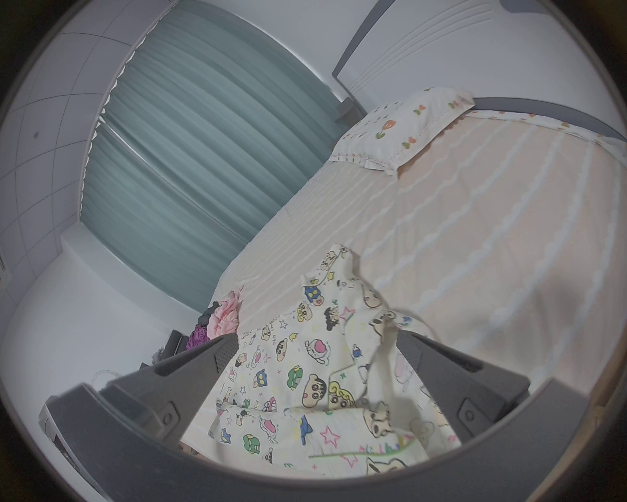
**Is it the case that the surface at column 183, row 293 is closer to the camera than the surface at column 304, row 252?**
nope

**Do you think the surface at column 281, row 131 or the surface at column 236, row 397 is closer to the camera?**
the surface at column 236, row 397

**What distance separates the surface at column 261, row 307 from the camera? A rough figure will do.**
0.53 m

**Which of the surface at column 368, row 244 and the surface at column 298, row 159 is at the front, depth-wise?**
the surface at column 368, row 244

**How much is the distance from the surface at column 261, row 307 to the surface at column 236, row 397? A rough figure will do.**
0.28 m

